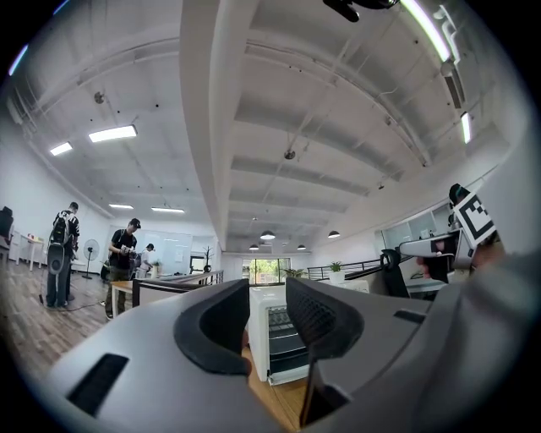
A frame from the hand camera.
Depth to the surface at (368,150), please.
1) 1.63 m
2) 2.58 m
2)
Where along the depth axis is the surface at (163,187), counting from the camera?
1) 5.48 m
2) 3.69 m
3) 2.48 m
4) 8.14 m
2)
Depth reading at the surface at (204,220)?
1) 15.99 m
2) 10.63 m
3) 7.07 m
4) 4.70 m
4)
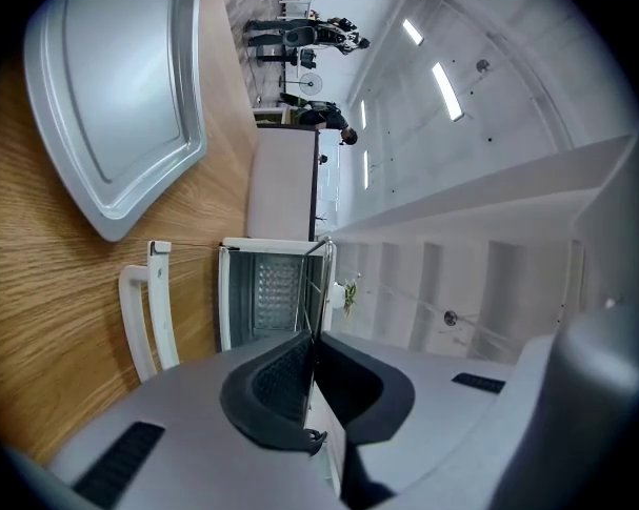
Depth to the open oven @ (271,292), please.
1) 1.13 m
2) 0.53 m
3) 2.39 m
2)
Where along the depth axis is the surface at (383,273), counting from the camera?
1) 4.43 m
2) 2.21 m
1)
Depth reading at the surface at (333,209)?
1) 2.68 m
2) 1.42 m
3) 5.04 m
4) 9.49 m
3)
